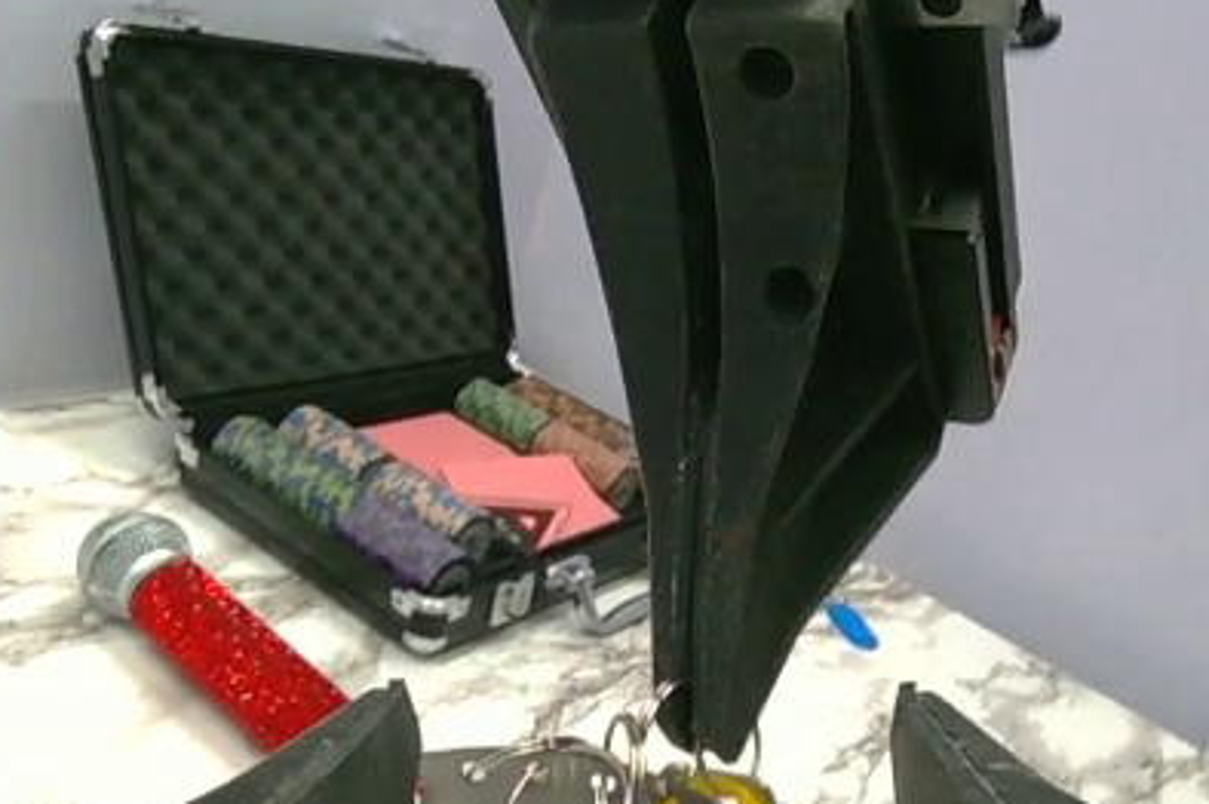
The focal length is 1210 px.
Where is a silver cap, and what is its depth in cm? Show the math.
Position in the image: (133, 541)
Edges: (87, 596), (165, 518)
Span in pixels = √((165 − 87)² + (596 − 518)²) = 110 px
Physical span ≈ 4.9 cm
Depth = focal length × physical span / span in pixels = 1210 × 4.9 / 110 = 53.9 cm
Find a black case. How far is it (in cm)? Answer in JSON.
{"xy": [305, 216], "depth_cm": 74.1}
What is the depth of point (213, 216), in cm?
68.8
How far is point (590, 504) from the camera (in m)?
0.751
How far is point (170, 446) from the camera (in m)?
0.718
